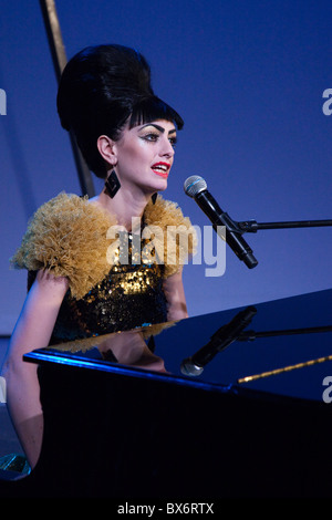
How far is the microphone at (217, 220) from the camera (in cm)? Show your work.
Edges: (187, 177), (257, 265)
Real size parallel to the image plane ≈ 18.8 cm
Size in the image = √((257 − 187)² + (265 − 177)²) = 112 px
Focal length ≈ 2490 px
Depth = focal length × real size ÷ size in the image = 2490 × 18.8 ÷ 112 = 418.0 cm
